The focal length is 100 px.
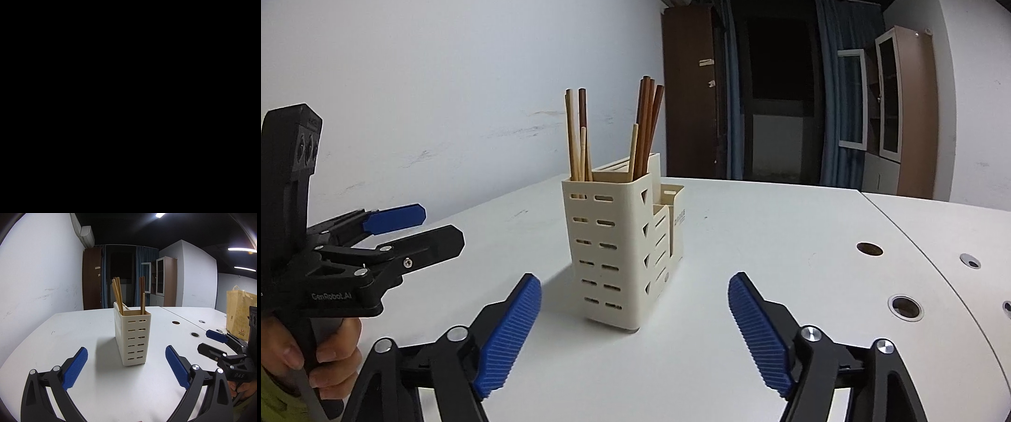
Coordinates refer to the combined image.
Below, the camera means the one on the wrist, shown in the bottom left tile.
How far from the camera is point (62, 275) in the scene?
1010 millimetres

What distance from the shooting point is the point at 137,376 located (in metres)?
0.247

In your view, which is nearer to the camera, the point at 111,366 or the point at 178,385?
the point at 178,385

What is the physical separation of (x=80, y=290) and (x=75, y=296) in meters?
0.331

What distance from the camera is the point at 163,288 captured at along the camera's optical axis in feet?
7.213

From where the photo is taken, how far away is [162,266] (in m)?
2.058

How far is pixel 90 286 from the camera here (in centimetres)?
206.7

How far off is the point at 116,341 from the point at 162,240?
3.172 metres

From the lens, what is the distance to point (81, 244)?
4.997 ft

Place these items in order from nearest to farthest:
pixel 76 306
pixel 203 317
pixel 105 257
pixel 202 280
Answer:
pixel 203 317
pixel 76 306
pixel 202 280
pixel 105 257

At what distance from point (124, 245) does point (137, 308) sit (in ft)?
9.385

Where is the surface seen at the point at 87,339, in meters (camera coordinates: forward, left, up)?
(0.428, 0.183, -0.084)

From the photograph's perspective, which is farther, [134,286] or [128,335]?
[134,286]

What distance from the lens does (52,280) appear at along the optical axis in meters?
0.774

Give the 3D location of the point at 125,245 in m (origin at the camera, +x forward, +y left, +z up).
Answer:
(2.565, 0.041, 2.492)

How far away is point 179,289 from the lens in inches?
83.67

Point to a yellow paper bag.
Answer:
(239,316)

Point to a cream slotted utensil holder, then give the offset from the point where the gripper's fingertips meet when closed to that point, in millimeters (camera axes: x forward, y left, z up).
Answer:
[134, 338], offset (116, -17, -9)

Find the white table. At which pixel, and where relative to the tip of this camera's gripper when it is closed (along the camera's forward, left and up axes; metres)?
(64, 338), offset (0.286, 0.317, -0.053)

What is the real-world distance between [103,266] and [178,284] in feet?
7.325
